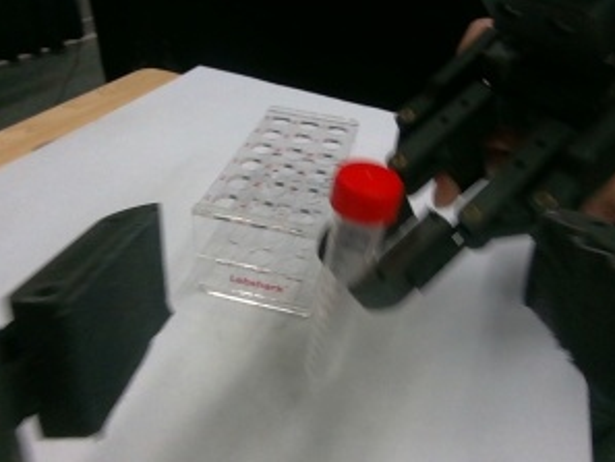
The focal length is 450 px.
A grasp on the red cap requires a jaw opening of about 2.1 centimetres.
